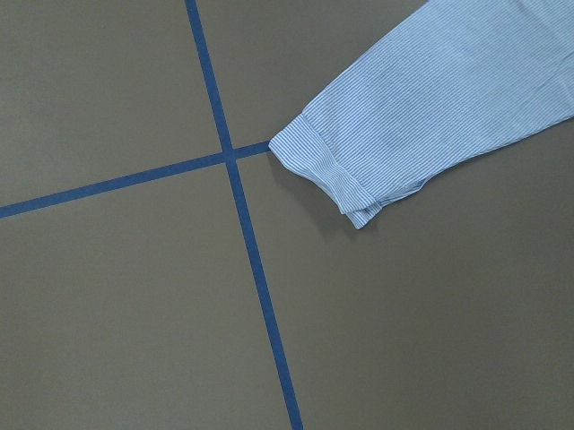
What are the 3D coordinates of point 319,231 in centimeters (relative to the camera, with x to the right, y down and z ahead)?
(3.0, 1.3, 38.4)

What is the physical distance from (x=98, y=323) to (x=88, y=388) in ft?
0.19

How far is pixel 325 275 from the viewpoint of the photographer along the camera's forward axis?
38.0cm

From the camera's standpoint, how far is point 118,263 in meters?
0.38

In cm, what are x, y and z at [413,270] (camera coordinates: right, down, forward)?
(11.5, 4.9, 38.2)

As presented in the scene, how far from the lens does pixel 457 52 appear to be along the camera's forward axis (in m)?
0.40

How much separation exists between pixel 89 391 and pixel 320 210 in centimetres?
26.2

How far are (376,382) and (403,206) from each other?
16.1 cm

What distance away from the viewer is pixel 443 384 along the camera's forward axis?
0.37 m

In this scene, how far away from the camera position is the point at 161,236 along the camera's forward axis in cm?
38.0

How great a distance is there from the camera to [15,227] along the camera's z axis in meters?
0.38

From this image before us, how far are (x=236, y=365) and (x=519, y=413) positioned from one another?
0.26 m

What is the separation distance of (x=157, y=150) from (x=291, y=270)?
0.544ft

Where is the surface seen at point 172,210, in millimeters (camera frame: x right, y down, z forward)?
(-105, -6, 382)

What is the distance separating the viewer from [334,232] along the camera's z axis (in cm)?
38.4

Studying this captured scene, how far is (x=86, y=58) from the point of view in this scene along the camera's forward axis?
1.285 feet

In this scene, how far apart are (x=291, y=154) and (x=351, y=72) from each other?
3.87 inches

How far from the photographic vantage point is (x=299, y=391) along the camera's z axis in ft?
1.22
